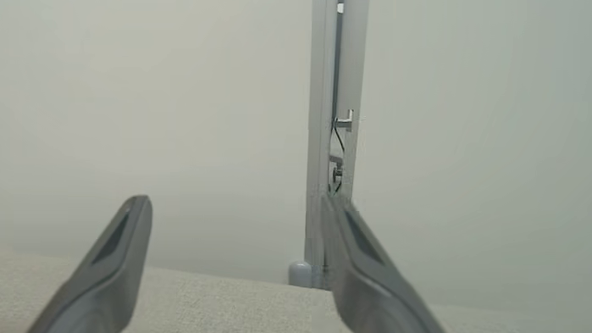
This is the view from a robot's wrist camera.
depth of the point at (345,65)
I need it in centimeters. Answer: 61.5 cm
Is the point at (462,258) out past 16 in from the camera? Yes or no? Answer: yes
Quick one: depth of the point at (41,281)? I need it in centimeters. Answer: 39.3 cm
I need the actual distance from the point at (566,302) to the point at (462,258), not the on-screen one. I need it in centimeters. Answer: 16.0 cm
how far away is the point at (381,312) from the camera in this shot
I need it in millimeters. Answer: 77 mm
